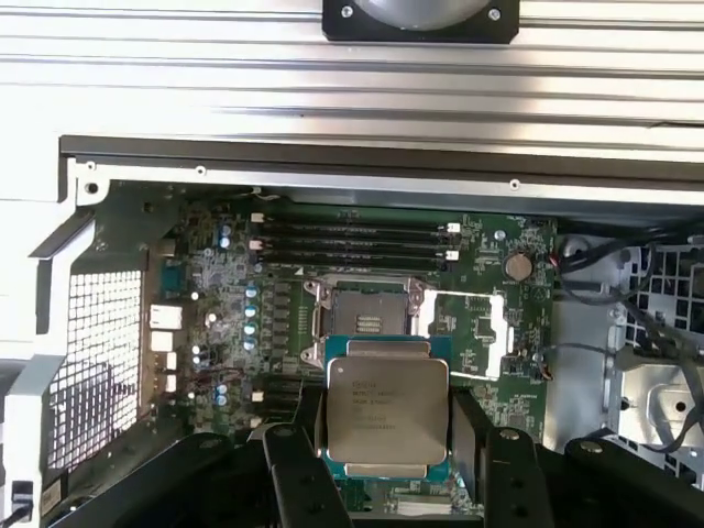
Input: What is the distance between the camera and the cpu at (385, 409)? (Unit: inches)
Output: 6.1 in
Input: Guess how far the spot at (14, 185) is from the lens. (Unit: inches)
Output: 7.7 in
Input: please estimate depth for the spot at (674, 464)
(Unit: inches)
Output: 11.3 in
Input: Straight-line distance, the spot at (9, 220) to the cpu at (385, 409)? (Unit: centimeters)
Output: 18.9 cm
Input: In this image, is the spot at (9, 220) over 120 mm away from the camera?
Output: Yes
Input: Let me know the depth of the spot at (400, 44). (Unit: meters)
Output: 0.189 m
